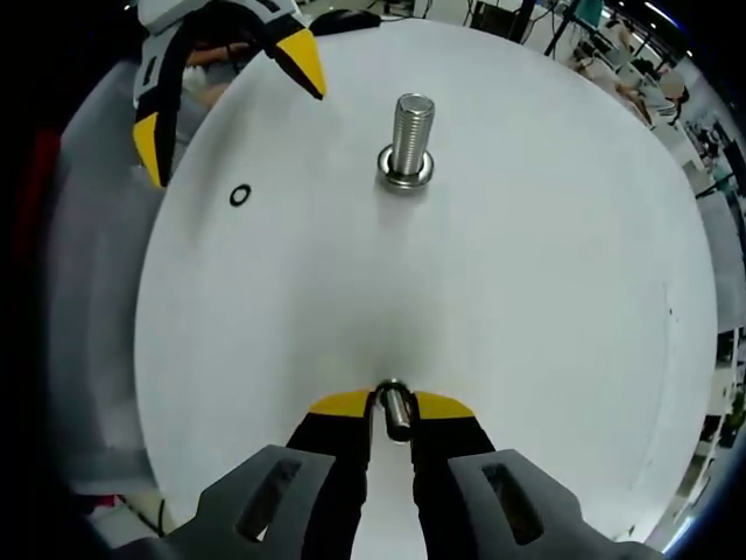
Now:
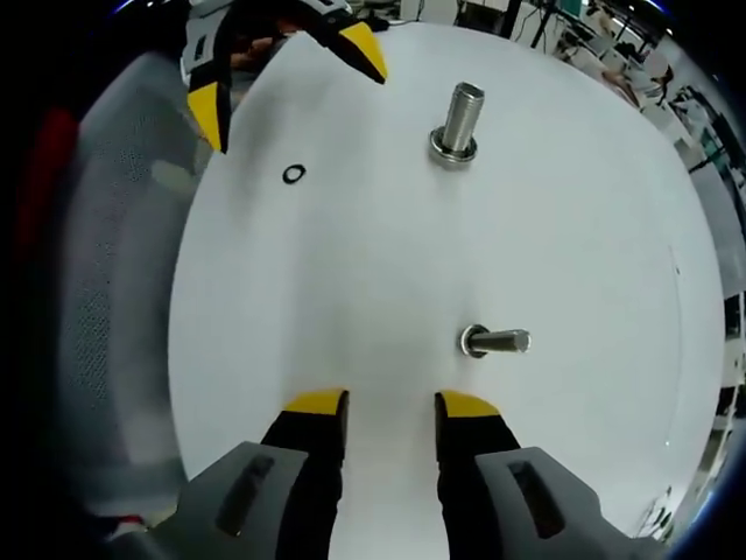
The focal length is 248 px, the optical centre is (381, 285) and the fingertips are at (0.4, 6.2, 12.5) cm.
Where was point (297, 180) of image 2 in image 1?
[243, 202]
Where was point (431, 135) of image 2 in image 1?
[381, 156]
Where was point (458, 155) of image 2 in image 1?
[410, 180]
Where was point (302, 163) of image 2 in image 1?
[249, 184]
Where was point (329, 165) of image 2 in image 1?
[278, 184]
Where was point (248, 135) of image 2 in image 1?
[212, 145]
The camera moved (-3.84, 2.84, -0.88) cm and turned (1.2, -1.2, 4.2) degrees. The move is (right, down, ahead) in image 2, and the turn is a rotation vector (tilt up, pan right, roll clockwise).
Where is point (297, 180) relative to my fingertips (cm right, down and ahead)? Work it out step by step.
In image 1: (243, 202)
Lens distortion: too large to triangulate
Estimated depth ≈ 16.5 cm
Right of the camera ≈ -6.2 cm
Down from the camera ≈ -7.8 cm
Offset = (right, down, depth) − fingertips = (-6.2, -7.8, 16.5) − (0.4, 6.2, 12.5) = (-6.6, -14.0, 4.0) cm
If I closed now, would that point be between the fingertips? no
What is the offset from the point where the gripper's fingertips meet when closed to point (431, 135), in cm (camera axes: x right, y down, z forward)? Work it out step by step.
In image 1: (381, 156)
Lens distortion: too large to triangulate
Estimated depth ≈ 15.4 cm
Right of the camera ≈ 3.7 cm
Down from the camera ≈ -10.8 cm
Offset = (right, down, depth) − fingertips = (3.7, -10.8, 15.4) − (0.4, 6.2, 12.5) = (3.3, -17.0, 2.9) cm
If I closed now, would that point be between the fingertips? no
